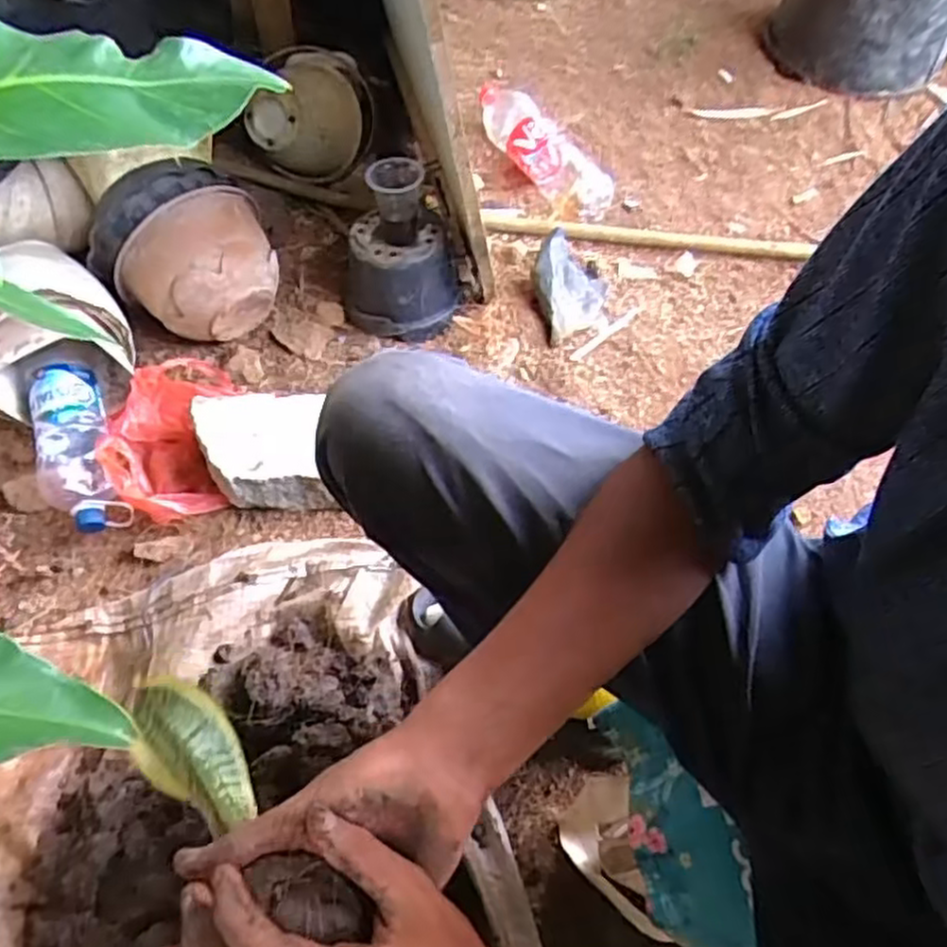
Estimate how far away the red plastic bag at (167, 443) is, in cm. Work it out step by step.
Endpoints: (169, 360), (169, 524)
Actual size ~ 20.6 cm
Apparent size = 524 - 360 = 164 px
Focal length ~ 740 px
Depth = focal length * actual size / apparent size = 740 * 20.6 / 164 = 93.0 cm
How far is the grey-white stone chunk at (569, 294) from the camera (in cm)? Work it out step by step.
Endpoints: (553, 230), (586, 330)
Actual size ~ 15.2 cm
Apparent size = sqrt((586 - 553)**2 + (330 - 230)**2) = 105 px
Depth = focal length * actual size / apparent size = 740 * 15.2 / 105 = 107.1 cm
